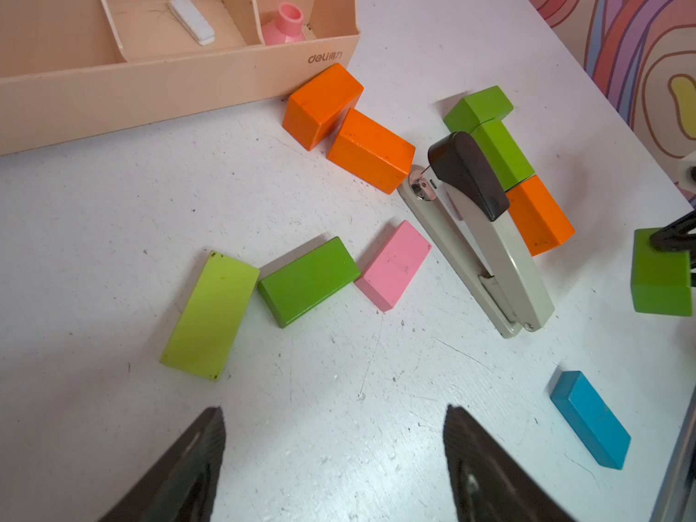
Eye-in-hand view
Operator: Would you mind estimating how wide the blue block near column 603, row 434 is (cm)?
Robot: Around 3.1 cm, I'd say.
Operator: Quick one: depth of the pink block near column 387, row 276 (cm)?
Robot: It's roughly 20.8 cm from the lens.
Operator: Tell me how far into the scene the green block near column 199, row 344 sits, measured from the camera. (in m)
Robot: Somewhere near 0.157 m.
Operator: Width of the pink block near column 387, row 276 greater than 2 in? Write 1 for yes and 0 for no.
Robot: 0
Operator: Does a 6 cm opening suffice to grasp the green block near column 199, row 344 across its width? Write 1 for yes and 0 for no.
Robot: 1
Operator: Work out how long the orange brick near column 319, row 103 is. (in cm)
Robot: 6.4 cm end to end.
